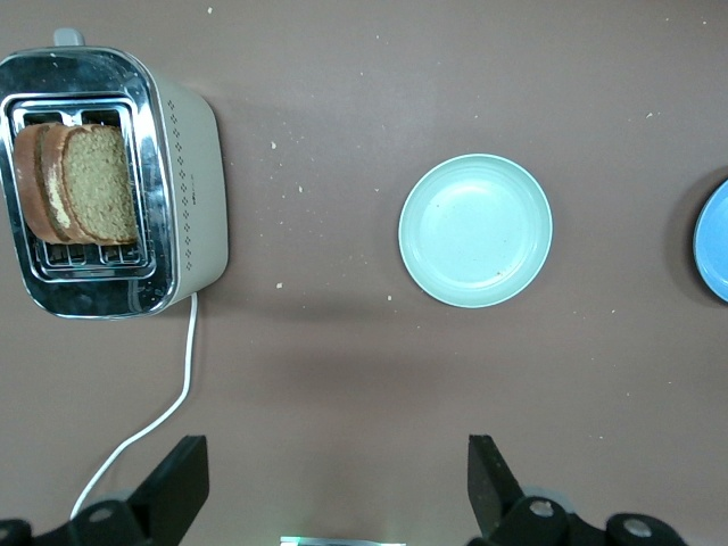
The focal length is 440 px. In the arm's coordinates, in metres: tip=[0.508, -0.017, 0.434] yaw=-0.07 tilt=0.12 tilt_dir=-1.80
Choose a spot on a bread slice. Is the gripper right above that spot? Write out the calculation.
Bread slice: pixel (84, 158)
Going straight down, the gripper lands at: (366, 256)
Offset right in the image ≈ -0.234 m
Offset up in the image ≈ 0.122 m
Image right, in the arm's axes = (cos(yaw), sin(yaw)) = (cos(-0.07), sin(-0.07)) = (0.998, -0.070)
Image up, in the arm's axes = (-sin(yaw), cos(yaw)) = (0.070, 0.998)
Move = offset right · image right + offset up · image up = -0.234 · (0.998, -0.070) + 0.122 · (0.070, 0.998) = (-0.225, 0.138) m
New position = tip + move = (0.508, -0.017) + (-0.225, 0.138) = (0.283, 0.121) m
Length of the move = √((-0.225)² + 0.138²) = 0.264 m
Lined up (within 0.02 m)? 0.264 ≥ 0.02, so no
